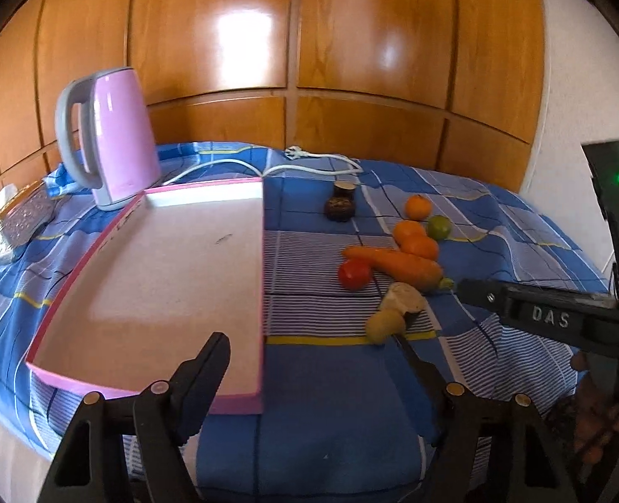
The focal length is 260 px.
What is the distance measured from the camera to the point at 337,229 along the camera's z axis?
0.312 meters

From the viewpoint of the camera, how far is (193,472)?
8.8 centimetres

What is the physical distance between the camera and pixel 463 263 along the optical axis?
270mm

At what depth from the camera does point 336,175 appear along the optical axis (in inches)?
17.89

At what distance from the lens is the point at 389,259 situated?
23.5 cm

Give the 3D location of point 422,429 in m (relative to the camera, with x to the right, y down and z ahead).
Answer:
(0.037, 0.057, 0.062)

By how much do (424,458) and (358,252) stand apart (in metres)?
0.191

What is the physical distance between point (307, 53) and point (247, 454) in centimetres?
62.6

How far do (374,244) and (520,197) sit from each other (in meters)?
0.631

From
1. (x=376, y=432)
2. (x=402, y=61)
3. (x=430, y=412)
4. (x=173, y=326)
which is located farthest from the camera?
(x=402, y=61)

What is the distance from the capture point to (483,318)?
0.585 ft

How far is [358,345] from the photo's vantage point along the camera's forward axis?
0.171 metres

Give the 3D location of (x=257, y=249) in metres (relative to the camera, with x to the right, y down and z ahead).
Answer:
(-0.052, -0.002, 0.255)

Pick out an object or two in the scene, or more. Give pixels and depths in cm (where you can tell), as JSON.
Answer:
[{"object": "pink kettle", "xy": [108, 134], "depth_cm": 27.5}, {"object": "silver tissue box", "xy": [17, 222]}, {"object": "empty pink tray", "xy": [263, 292]}, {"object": "carrot", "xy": [396, 265], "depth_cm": 22.9}]

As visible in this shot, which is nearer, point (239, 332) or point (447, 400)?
point (447, 400)

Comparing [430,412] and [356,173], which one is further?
[356,173]

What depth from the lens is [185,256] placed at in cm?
24.0

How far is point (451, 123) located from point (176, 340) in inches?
28.17
